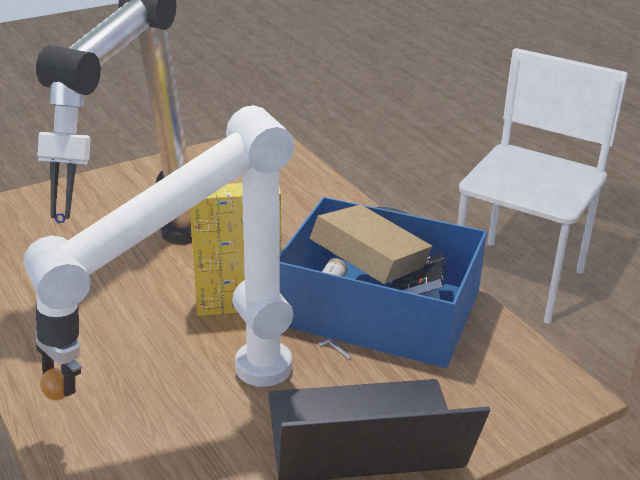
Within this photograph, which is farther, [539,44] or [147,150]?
[539,44]

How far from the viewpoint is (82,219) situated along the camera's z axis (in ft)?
8.028

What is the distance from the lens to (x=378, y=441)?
1607 mm

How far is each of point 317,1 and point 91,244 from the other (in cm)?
511.2

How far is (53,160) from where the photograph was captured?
185.8 cm

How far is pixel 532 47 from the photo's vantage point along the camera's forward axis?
5.749m

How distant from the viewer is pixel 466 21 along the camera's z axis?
6119 mm

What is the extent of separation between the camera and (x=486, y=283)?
11.937 feet

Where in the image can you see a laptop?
[372,434]

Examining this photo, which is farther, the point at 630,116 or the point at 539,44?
the point at 539,44

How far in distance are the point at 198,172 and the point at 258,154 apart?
109 millimetres

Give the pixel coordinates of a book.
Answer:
(424,276)

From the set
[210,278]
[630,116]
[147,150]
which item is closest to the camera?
[210,278]

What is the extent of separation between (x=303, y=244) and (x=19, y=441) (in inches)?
29.70

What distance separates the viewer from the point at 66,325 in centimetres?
162.2

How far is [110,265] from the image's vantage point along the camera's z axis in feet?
7.453

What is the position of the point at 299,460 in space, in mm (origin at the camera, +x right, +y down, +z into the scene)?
(-36, 387, 1631)

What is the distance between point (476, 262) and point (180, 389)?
0.699 metres

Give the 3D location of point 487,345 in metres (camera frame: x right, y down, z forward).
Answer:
(0.368, 0.231, 2.039)
